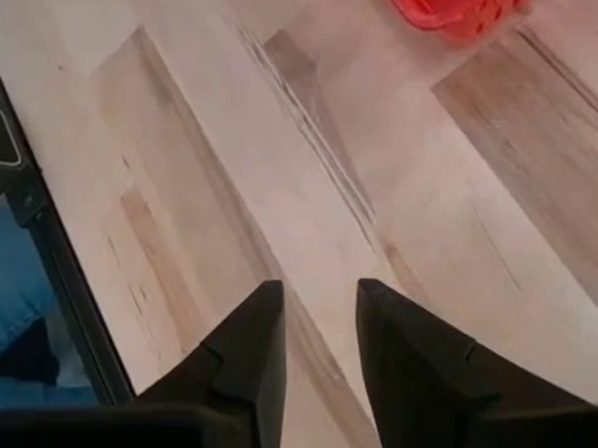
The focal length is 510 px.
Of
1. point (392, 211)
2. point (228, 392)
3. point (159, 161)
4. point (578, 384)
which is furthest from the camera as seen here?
point (159, 161)

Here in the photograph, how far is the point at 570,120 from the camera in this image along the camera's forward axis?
17.6 centimetres

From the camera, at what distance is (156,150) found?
24.4 cm

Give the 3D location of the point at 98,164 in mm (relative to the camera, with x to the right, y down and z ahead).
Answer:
(-103, -31, 258)

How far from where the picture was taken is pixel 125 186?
25.0 centimetres

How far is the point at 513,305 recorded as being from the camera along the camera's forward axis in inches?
7.02

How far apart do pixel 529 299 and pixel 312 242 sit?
82 millimetres

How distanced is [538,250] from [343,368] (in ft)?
0.271

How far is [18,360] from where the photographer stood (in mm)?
724

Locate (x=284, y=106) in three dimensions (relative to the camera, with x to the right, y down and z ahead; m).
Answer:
(-0.007, -0.051, 0.219)

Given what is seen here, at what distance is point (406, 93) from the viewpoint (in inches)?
7.83

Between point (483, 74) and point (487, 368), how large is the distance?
0.147 metres

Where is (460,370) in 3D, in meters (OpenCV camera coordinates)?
(0.021, 0.019, 0.068)

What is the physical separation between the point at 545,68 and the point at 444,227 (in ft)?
0.215

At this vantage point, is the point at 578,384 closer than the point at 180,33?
Yes

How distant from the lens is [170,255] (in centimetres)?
23.5

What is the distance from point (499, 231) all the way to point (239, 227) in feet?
0.342

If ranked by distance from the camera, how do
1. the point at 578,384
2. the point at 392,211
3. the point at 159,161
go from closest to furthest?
the point at 578,384
the point at 392,211
the point at 159,161

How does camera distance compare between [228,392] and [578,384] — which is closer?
[228,392]

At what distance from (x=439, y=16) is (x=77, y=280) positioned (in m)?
0.209

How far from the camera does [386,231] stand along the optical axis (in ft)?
0.648

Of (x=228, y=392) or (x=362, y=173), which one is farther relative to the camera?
(x=362, y=173)

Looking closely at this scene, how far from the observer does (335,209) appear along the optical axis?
20.6 centimetres
